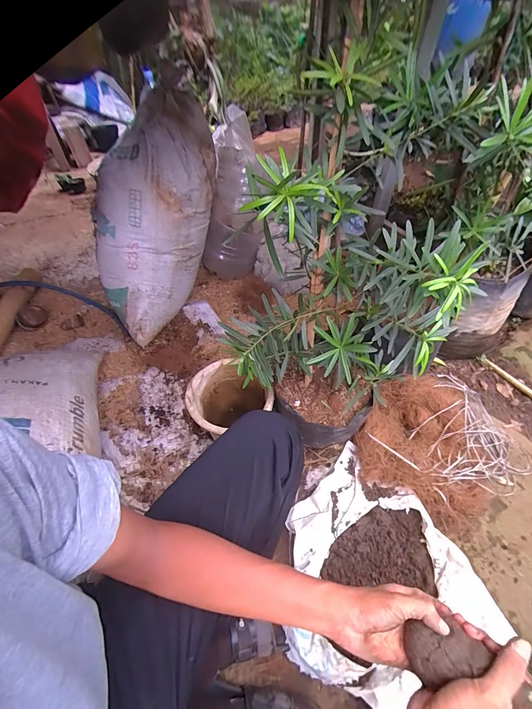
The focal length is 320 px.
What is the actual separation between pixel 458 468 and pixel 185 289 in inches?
38.26

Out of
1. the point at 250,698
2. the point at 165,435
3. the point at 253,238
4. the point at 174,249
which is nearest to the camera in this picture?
the point at 250,698

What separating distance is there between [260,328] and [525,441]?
0.816 m

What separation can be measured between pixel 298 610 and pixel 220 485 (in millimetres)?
179

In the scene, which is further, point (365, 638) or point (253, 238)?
point (253, 238)

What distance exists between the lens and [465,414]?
781mm

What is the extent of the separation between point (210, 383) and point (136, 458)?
27.6cm

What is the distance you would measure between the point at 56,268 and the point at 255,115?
1.802m

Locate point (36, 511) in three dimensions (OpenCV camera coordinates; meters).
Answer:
(-0.171, 0.117, 0.236)

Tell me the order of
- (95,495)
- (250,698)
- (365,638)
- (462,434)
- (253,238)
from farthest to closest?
1. (253,238)
2. (462,434)
3. (250,698)
4. (365,638)
5. (95,495)

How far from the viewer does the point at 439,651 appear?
0.330m

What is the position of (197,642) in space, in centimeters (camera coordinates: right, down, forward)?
(-8.9, 37.5, 41.3)

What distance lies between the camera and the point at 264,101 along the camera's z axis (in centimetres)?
225.8

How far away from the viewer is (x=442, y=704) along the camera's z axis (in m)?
0.300

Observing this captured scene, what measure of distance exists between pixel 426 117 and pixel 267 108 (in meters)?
2.392

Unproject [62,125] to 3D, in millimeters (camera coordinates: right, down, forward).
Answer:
(-1273, -1432, 1987)

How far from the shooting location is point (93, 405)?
820mm

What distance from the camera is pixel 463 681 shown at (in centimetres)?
30.6

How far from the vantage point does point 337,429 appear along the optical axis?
69.6 cm

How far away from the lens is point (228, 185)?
1.104 meters

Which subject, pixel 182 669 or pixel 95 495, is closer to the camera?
pixel 95 495

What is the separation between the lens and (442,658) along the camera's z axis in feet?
1.065

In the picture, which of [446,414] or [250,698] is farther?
[446,414]
